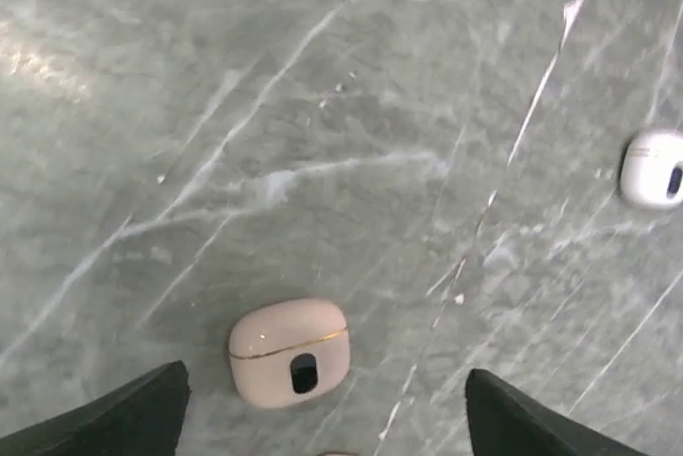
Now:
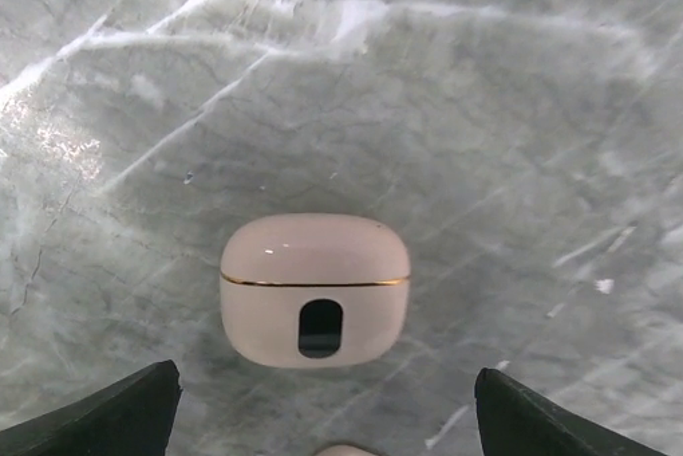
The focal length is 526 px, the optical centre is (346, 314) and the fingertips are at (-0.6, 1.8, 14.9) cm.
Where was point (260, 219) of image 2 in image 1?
[247, 315]
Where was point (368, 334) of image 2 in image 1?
[332, 370]
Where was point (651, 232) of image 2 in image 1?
[476, 260]
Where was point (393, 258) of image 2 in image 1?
[335, 317]
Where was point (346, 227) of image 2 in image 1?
[302, 305]
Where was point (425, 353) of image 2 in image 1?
[364, 374]
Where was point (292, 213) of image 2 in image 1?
[265, 306]
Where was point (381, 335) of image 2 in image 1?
[339, 369]
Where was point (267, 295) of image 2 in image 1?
[268, 360]
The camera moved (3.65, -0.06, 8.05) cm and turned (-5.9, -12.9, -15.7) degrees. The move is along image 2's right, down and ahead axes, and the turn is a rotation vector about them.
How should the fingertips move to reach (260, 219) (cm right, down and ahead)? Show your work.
Same point in image 1: (247, 315)
Lens distortion: small
Without the rotation = (247, 315) rotated by (5.9, 12.9, 15.7) degrees = (376, 251)
Shift in x = 376 - 260 = 116 px
Pixels from centre = 376 - 346 = 30 px
Depth = (focal length × move right - pixels from centre × move ahead) / shift = (526 × 3.65 - 30 × 8.05) / 116 = (1919.9 - 241.5) / 116 = 1678.4 / 116 = 14.5 cm
Right of the camera = (x - centre x) × depth / focal length = (260 - 346) × 14.5 / 526 = -2.4 cm
Down from the camera = (y - centre y) × depth / focal length = (219 - 314) × 14.5 / 526 = -2.6 cm
From the fingertips = (right, down, depth) - fingertips = (-2.4, -2.6, 14.5) - (-0.6, 1.8, 14.9) = (-1.8, -4.4, -0.4) cm
Between the fingers? no
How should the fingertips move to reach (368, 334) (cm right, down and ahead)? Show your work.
Same point in image 1: (332, 370)
Lens distortion: small
Without the rotation = (332, 370) rotated by (5.9, 12.9, 15.7) degrees = (443, 327)
Shift in x = 443 - 368 = 75 px
Pixels from centre = 443 - 346 = 97 px
Depth = (focal length × move right - pixels from centre × move ahead) / shift = (526 × 3.65 - 97 × 8.05) / 75 = (1919.9 - 780.85) / 75 = 1139.05 / 75 = 15.2 cm
Right of the camera = (x - centre x) × depth / focal length = (368 - 346) × 15.2 / 526 = 0.6 cm
Down from the camera = (y - centre y) × depth / focal length = (334 - 314) × 15.2 / 526 = 0.6 cm
From the fingertips = (right, down, depth) - fingertips = (0.6, 0.6, 15.2) - (-0.6, 1.8, 14.9) = (1.2, -1.2, 0.3) cm
Between the fingers? maybe
